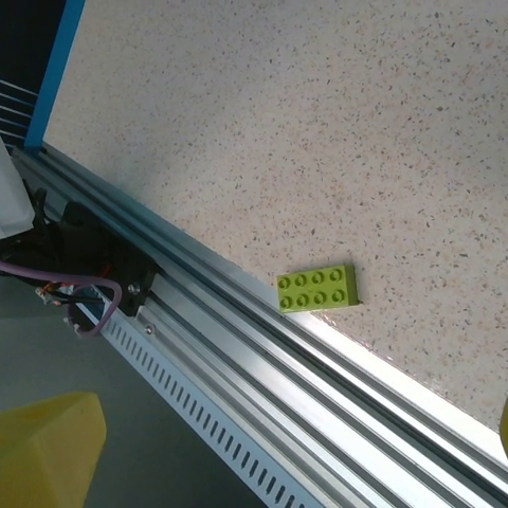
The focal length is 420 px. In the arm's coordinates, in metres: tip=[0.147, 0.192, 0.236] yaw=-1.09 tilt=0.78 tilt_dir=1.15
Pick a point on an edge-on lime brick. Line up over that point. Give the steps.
Edge-on lime brick: pixel (325, 288)
Spot straight below the gripper: (473, 341)
Gap right in the image ≈ -0.104 m
Gap up in the image ≈ 0.040 m
Image right, in the arm's axes = (cos(yaw), sin(yaw)) = (cos(-1.09), sin(-1.09)) = (0.462, -0.887)
Image up, in the arm's axes = (-sin(yaw), cos(yaw)) = (0.887, 0.462)
Move = gap right · image right + gap up · image up = -0.104 · (0.462, -0.887) + 0.040 · (0.887, 0.462) = (-0.013, 0.111) m
New position = tip + move = (0.147, 0.192) + (-0.013, 0.111) = (0.134, 0.303) m
Length of the move = √((-0.013)² + 0.111²) = 0.112 m
Lined up to begin with (within 0.02 m)? 0.112 ≥ 0.02, so no
